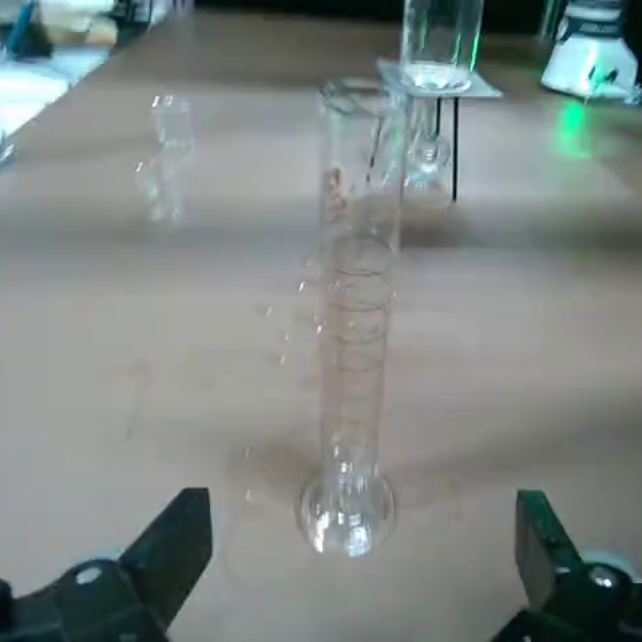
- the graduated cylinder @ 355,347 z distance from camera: 0.266 metres.
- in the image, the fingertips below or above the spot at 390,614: Above.
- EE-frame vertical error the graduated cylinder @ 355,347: 0.027 metres up.
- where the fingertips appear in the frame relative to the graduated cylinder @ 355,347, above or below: Below.
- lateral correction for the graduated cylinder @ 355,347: Left.
